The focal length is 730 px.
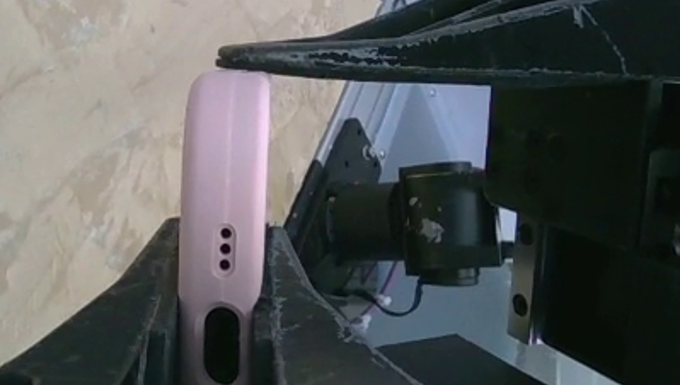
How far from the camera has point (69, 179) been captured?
376mm

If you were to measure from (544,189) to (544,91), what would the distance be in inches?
0.96

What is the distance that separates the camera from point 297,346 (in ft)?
0.285

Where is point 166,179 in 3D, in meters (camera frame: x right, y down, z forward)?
(-0.108, -0.008, 0.447)

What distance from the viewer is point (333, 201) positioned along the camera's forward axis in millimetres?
595

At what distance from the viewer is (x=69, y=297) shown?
37.5cm

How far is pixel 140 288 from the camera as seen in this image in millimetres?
105

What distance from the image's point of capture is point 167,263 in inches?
4.53

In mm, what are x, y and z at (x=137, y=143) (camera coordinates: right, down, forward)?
(-121, -29, 424)

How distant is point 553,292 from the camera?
203mm

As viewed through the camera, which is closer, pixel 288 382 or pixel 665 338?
pixel 288 382

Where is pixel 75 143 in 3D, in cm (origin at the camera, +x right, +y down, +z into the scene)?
(-14.3, -2.6, 38.2)

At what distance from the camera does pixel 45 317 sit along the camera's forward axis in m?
0.361

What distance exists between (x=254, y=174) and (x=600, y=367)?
128 mm

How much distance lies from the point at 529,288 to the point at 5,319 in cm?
25.1

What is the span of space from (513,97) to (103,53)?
0.915 feet

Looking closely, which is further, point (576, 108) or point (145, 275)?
point (576, 108)

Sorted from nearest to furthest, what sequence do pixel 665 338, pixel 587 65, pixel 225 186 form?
1. pixel 225 186
2. pixel 587 65
3. pixel 665 338

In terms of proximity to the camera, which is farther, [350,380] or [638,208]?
[638,208]

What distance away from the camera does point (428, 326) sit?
75.1 centimetres

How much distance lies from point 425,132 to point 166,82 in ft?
1.441

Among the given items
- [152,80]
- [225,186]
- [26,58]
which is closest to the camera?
[225,186]

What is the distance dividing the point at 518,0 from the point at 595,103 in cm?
2.9
